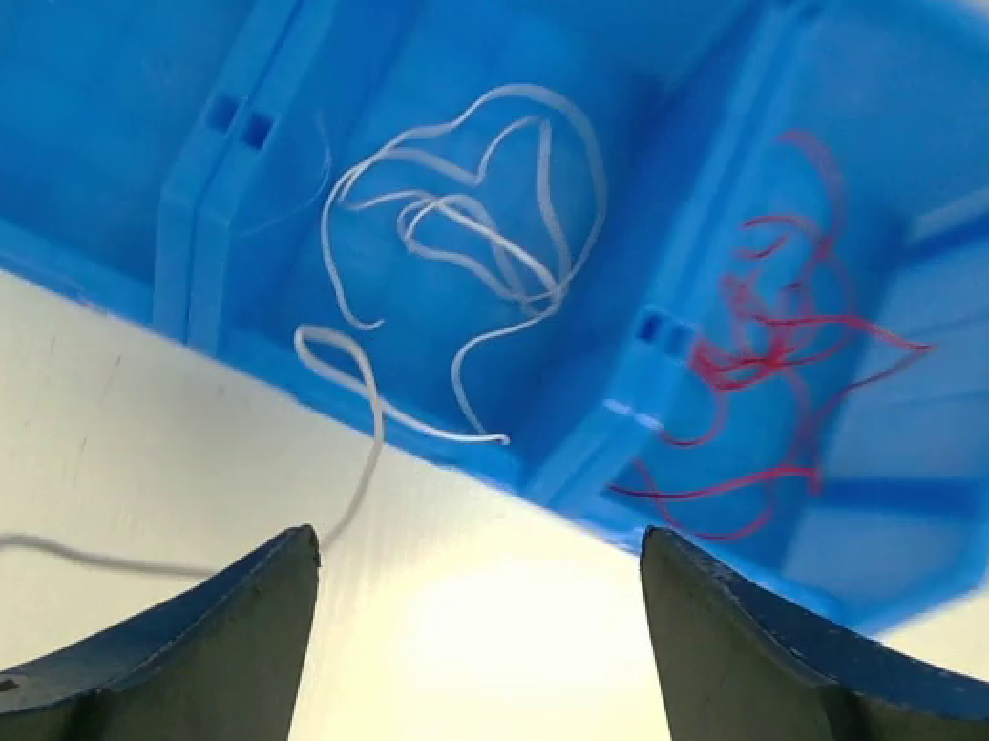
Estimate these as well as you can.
Measured from the fingertips, the blue plastic bin at (953,128) is thirty-two centimetres away.
